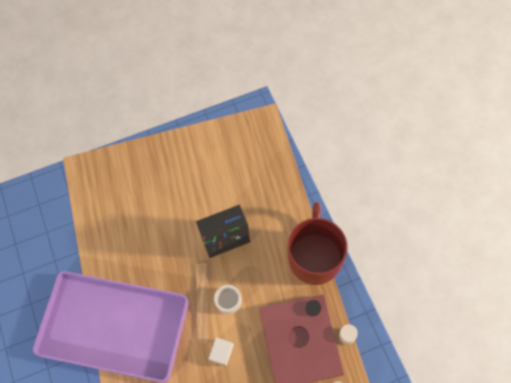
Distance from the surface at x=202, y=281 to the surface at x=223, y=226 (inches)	3.6
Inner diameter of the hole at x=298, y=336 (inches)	1.1
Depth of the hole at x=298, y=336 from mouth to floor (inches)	0.3
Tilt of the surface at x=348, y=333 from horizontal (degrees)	1
